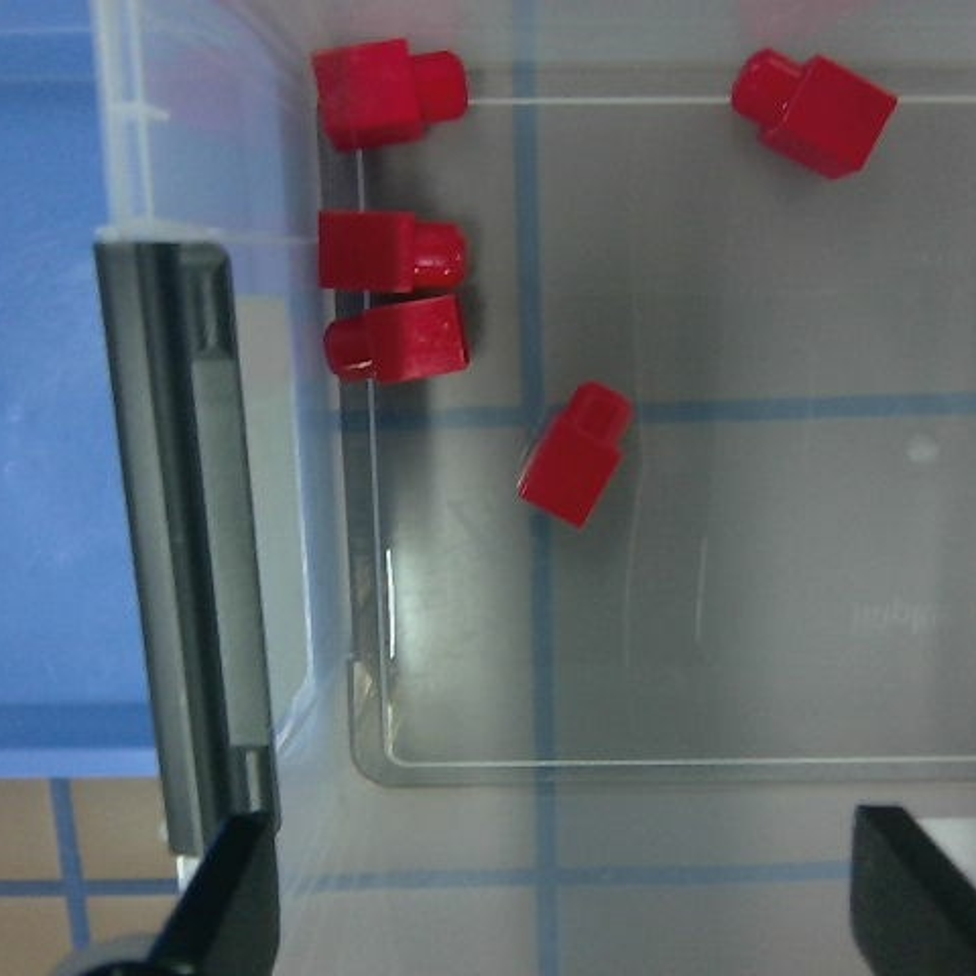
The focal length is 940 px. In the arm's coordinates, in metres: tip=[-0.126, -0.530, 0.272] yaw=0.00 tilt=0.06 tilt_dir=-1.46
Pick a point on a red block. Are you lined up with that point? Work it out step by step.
Red block: at (387, 94)
Going straight down, the gripper lands at: (512, 517)
Gap right in the picture ~ -0.045 m
Gap up in the picture ~ 0.173 m
Picture right, in the arm's axes = (cos(yaw), sin(yaw)) = (cos(0.00), sin(0.00)) = (1.000, 0.000)
Picture up, in the arm's axes = (-sin(yaw), cos(yaw)) = (0.000, 1.000)
Move = gap right * picture right + gap up * picture up = -0.045 * (1.000, 0.000) + 0.173 * (0.000, 1.000) = (-0.045, 0.173) m
Goal = tip + move = (-0.126, -0.530) + (-0.045, 0.173) = (-0.171, -0.357) m
Length of the move = sqrt((-0.045)**2 + 0.173**2) = 0.179 m
Lined up (within 0.02 m)? 0.179 >= 0.02, so no
